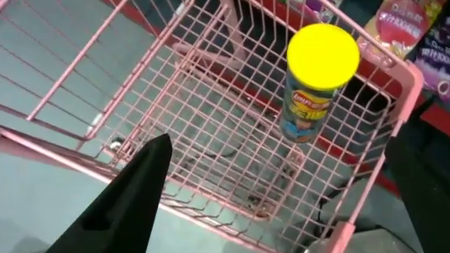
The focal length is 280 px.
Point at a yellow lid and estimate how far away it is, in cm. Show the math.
Location: (323, 53)
Opposite edges: (312, 88), (333, 25)
Apparent size = √((333 − 312)² + (88 − 25)²) = 66 px
Real size ≈ 6.7 cm
Distance = focal length × real size ÷ apparent size = 280 × 6.7 ÷ 66 = 28.4 cm
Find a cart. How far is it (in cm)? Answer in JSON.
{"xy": [117, 71], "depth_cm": 112.0}
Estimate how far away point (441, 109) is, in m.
0.61
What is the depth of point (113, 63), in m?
1.12
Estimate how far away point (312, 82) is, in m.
0.27
